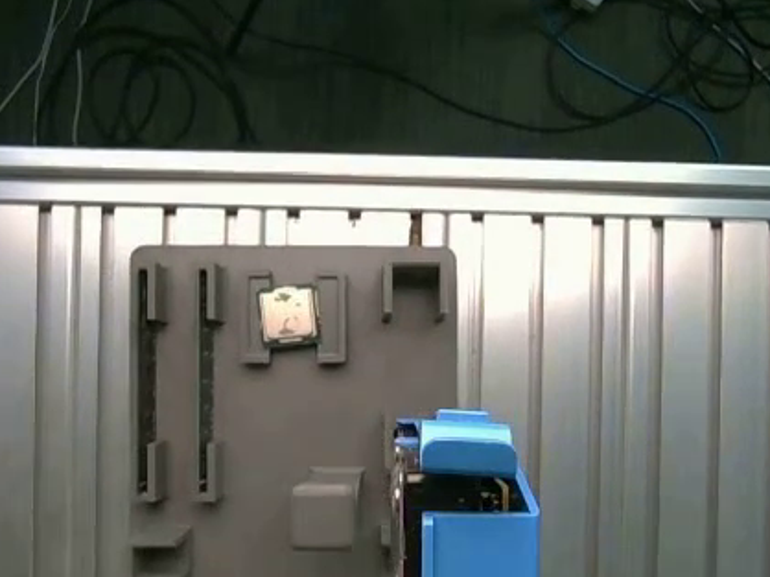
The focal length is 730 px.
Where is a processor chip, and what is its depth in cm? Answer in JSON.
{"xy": [290, 321], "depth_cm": 45.2}
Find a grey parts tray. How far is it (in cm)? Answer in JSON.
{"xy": [282, 360], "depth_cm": 46.2}
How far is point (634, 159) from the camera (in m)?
1.343
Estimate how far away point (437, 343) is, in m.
0.471
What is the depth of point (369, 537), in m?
0.468
